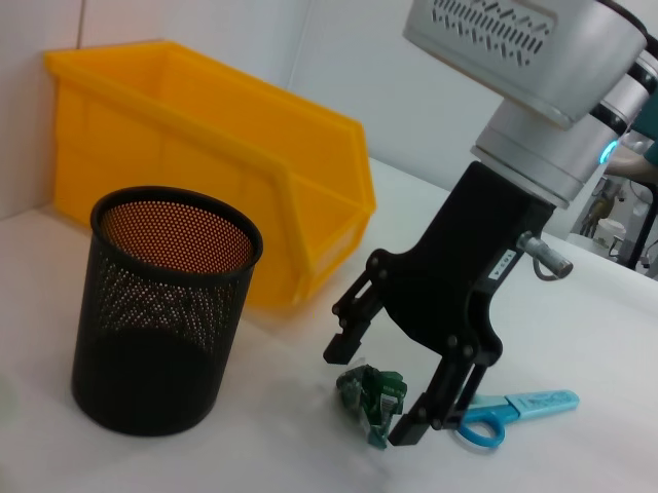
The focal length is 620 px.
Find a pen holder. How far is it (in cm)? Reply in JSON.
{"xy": [166, 308], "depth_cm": 28.4}
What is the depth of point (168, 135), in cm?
39.9
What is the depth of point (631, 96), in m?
0.280
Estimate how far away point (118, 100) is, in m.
0.402
